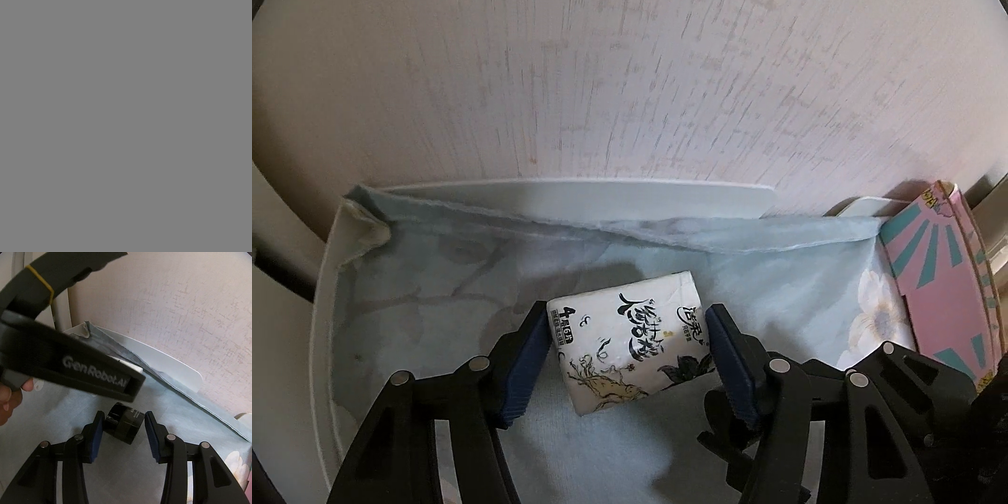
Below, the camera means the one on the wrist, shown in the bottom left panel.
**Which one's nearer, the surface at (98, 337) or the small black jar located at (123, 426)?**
the small black jar located at (123, 426)

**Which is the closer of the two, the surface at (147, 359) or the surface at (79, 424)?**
the surface at (79, 424)

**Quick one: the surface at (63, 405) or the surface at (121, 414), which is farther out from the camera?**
the surface at (63, 405)

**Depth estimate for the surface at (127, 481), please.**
3.6 inches

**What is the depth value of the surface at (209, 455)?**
2.0 inches

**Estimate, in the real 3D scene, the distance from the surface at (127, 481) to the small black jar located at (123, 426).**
2.6 inches

